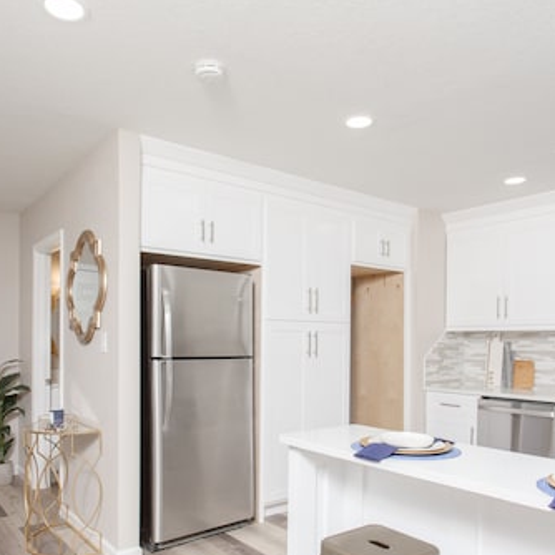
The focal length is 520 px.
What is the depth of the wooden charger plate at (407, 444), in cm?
168.8
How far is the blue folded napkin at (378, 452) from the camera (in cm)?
169.5
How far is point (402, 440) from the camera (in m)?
1.77
